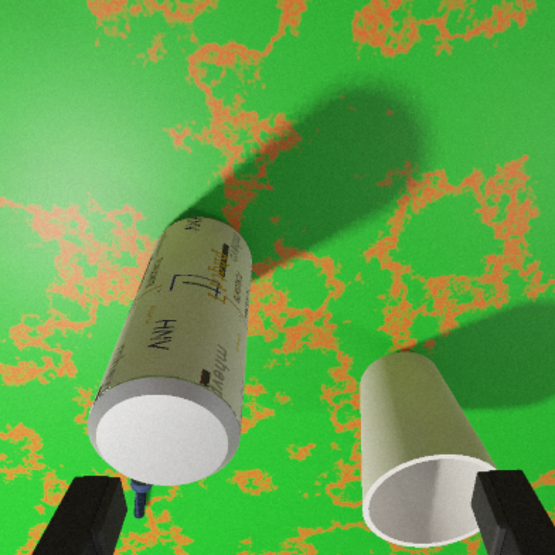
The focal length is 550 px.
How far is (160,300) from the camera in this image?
22.2 cm

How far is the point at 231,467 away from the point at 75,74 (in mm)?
273

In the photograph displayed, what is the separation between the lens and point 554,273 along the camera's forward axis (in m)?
0.313

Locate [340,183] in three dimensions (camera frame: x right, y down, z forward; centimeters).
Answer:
(3.3, -4.8, 28.4)

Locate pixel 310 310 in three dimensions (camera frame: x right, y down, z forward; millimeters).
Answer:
(20, 20, 325)

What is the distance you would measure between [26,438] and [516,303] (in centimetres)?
33.0

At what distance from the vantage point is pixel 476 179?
0.929 feet

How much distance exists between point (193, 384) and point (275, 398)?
0.185 meters

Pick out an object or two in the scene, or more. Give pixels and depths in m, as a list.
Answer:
- bolt (139, 497): 0.392 m
- cup (408, 435): 0.273 m
- can (179, 360): 0.189 m

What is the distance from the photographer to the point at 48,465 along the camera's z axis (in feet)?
1.279

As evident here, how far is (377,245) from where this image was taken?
0.993ft

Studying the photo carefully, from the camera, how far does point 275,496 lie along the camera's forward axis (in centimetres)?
41.0

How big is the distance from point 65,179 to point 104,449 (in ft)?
0.489

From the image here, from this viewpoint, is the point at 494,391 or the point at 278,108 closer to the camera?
the point at 278,108

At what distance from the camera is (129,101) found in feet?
0.866

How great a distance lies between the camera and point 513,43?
25.0 cm
